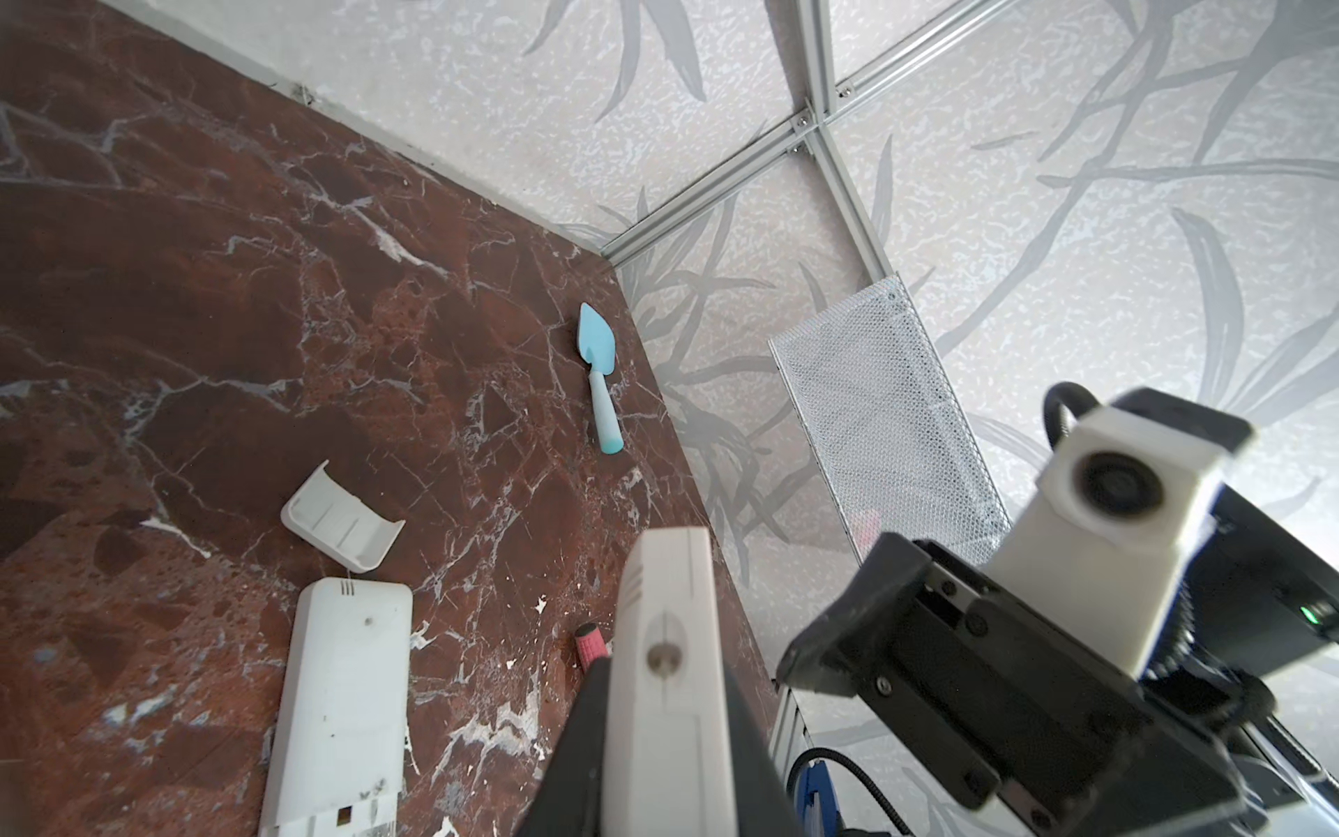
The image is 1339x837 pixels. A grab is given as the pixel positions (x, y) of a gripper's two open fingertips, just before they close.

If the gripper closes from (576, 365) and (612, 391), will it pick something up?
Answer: Yes

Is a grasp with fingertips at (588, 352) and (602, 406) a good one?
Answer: No

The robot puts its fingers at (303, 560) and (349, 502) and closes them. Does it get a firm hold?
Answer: Yes

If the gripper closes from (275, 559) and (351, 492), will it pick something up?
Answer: Yes

